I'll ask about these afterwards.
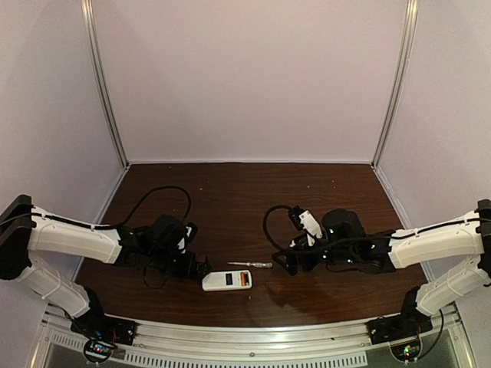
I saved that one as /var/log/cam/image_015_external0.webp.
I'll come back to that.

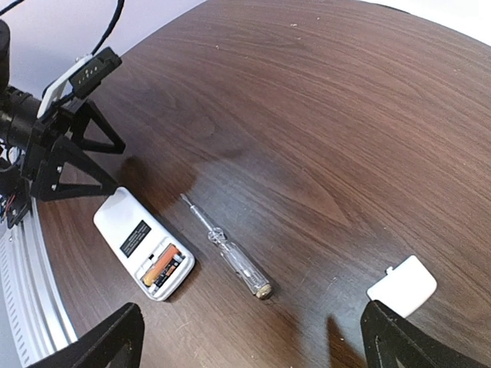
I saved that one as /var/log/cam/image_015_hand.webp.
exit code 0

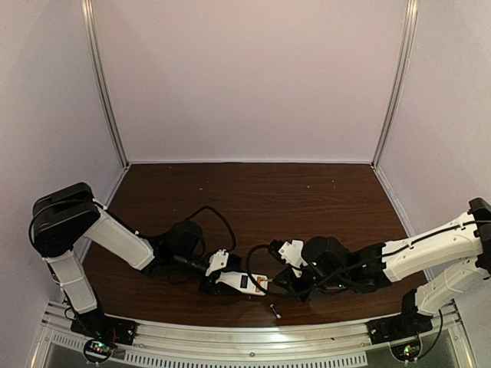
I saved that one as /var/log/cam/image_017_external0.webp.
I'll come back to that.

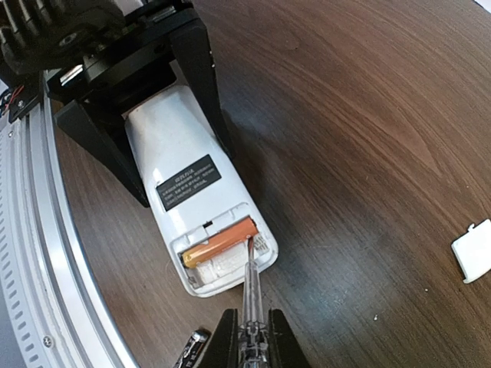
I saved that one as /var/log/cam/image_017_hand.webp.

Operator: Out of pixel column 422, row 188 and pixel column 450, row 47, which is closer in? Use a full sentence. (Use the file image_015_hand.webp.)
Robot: Measured from the camera, the closer of pixel column 422, row 188 and pixel column 450, row 47 is pixel column 422, row 188.
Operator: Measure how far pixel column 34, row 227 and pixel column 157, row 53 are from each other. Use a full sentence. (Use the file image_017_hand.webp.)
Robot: Measured in 3D, the distance from pixel column 34, row 227 to pixel column 157, row 53 is 210 mm.
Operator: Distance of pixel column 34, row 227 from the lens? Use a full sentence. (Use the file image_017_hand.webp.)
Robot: The distance between the lens and pixel column 34, row 227 is 193 mm.
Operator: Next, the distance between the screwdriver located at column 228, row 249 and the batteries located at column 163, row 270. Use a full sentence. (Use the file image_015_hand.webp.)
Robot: The screwdriver located at column 228, row 249 and the batteries located at column 163, row 270 are 59 mm apart.
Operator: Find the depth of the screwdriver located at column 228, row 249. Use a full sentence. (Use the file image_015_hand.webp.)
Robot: Looking through the camera, the screwdriver located at column 228, row 249 is about 205 mm away.
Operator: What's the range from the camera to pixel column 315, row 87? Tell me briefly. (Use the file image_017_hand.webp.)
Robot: Pixel column 315, row 87 is at a depth of 215 mm.
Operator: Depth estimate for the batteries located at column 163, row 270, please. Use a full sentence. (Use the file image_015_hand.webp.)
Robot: By my estimate, the batteries located at column 163, row 270 are 203 mm from the camera.
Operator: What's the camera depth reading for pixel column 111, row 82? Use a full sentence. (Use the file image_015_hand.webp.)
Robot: The distance between the lens and pixel column 111, row 82 is 463 mm.
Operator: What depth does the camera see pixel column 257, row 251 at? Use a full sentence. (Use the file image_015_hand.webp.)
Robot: The z-distance from the camera to pixel column 257, row 251 is 209 mm.
